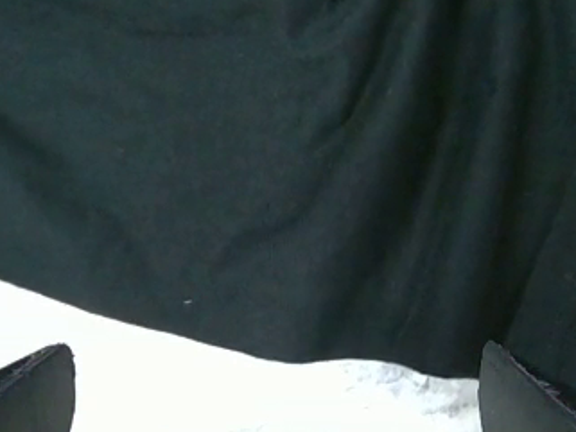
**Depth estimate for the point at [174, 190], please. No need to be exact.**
Approximately 26 centimeters.

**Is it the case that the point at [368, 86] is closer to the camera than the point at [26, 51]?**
Yes.

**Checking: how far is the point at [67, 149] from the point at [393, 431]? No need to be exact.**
Approximately 16 centimeters.

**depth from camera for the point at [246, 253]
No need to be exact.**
Approximately 26 centimeters.

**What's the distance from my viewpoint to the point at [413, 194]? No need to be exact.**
Approximately 24 centimeters.

